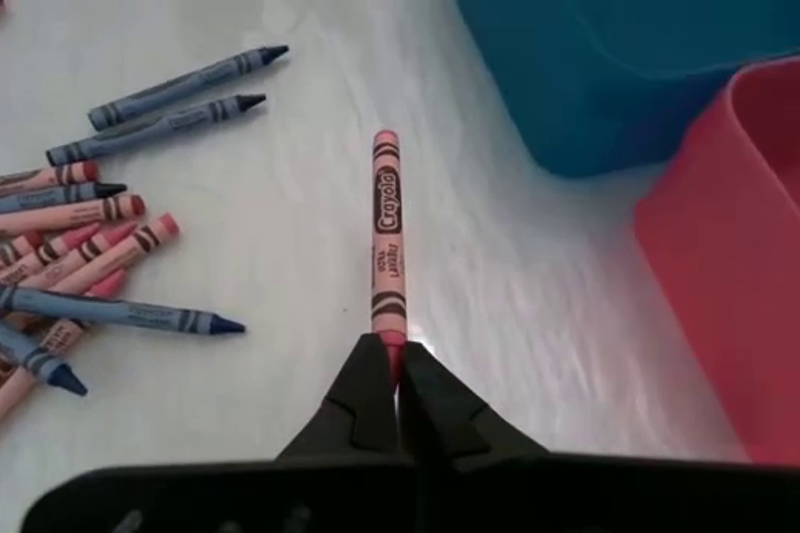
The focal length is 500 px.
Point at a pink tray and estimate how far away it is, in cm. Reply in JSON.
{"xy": [735, 213], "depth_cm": 14.8}
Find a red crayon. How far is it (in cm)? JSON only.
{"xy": [389, 308], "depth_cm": 10.8}
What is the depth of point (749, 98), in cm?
15.7
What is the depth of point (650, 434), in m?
0.17
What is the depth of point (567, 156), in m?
0.20
